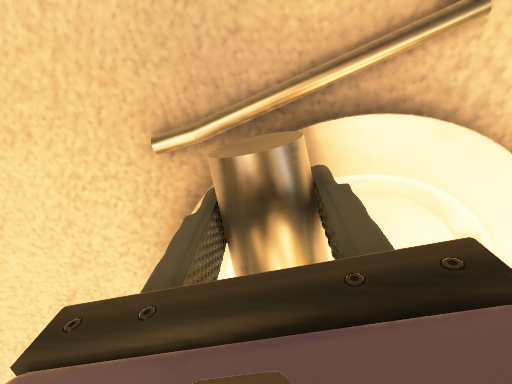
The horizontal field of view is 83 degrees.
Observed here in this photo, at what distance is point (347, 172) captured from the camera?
0.652 feet

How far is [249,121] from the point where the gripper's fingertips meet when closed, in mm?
56

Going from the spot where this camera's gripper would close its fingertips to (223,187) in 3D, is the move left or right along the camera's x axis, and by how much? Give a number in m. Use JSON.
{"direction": "left", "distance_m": 0.024}

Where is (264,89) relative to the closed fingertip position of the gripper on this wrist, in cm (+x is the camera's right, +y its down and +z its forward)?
(-0.3, -7.0, 1.2)

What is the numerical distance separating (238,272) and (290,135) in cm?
7.7

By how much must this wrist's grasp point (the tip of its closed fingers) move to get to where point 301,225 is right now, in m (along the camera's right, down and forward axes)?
(0.013, 0.015, -0.046)

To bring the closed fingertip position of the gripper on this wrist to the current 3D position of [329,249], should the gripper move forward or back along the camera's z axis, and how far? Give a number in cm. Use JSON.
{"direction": "forward", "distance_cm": 5.2}

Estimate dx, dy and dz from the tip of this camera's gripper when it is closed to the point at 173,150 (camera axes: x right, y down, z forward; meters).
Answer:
(-0.067, -0.030, 0.022)

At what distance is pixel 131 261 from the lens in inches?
10.09

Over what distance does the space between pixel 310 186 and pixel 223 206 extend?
0.145 ft

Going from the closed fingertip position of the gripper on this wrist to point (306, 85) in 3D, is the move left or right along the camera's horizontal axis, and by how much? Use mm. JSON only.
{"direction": "right", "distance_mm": 23}

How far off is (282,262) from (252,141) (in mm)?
65

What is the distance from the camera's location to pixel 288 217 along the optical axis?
13.6cm

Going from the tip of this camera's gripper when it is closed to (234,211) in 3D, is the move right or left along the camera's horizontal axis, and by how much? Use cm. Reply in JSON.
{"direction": "left", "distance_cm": 1.9}

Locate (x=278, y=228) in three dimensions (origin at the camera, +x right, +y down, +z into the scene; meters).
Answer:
(0.010, 0.017, 0.136)

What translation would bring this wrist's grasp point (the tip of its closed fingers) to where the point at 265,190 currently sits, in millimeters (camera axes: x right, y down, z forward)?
(-4, -2, -55)

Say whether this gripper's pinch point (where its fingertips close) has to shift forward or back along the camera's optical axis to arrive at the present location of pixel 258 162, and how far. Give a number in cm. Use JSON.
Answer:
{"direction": "back", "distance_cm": 5.9}

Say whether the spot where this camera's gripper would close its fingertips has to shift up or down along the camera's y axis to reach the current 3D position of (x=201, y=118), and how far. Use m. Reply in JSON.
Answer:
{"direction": "up", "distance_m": 0.053}

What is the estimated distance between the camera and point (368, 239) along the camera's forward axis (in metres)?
0.095

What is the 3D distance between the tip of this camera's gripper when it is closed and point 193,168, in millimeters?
69
